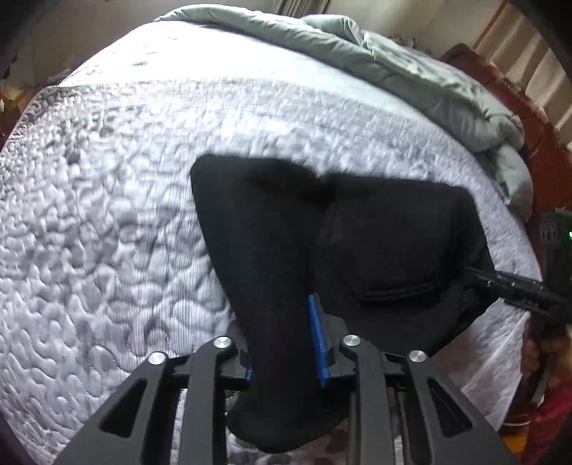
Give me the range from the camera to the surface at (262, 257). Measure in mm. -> 132 millimetres
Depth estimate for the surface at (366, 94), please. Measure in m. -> 0.509 metres
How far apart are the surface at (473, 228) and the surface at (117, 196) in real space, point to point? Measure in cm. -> 38.3 centimetres
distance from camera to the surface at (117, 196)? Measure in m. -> 0.160 metres
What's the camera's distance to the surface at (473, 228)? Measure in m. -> 0.188 metres
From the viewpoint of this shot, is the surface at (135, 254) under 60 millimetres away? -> no
